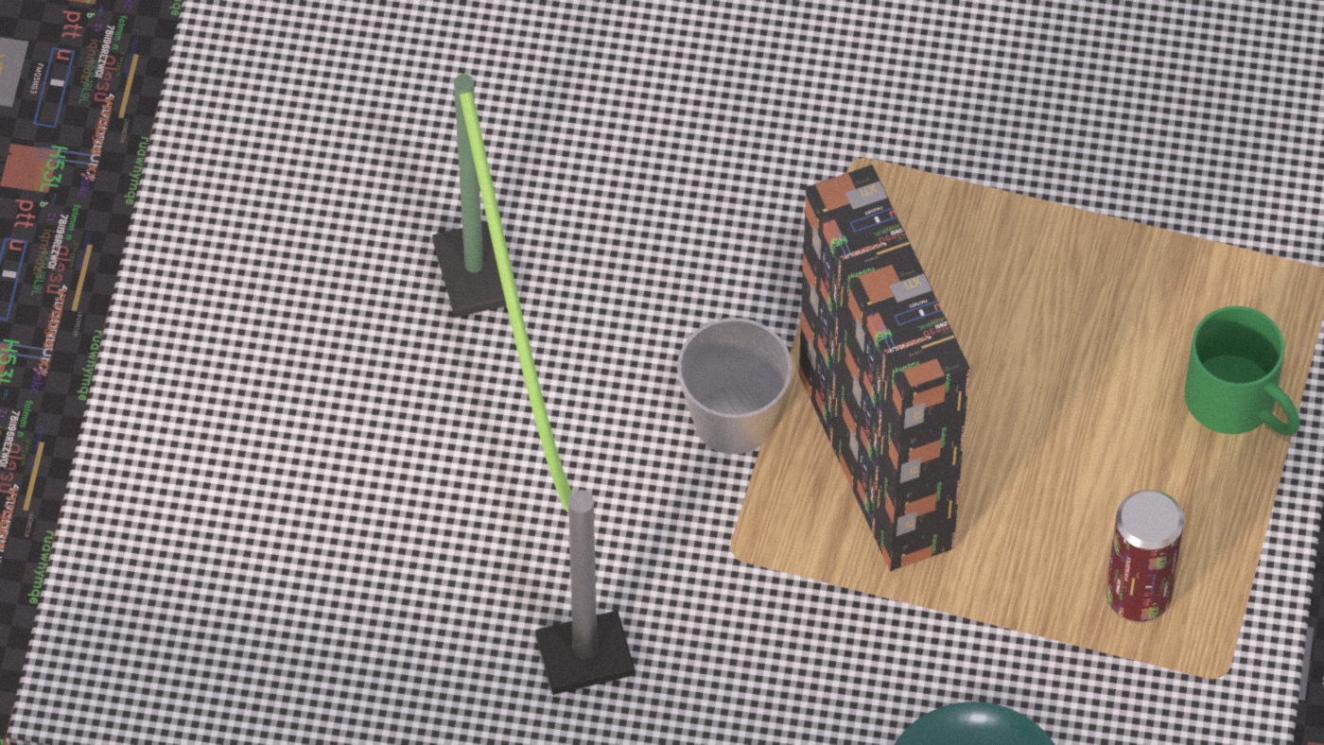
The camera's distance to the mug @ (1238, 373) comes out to 490 cm.
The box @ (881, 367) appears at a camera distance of 460 cm.
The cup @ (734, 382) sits 489 cm from the camera.
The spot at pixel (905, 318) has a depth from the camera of 459 cm.
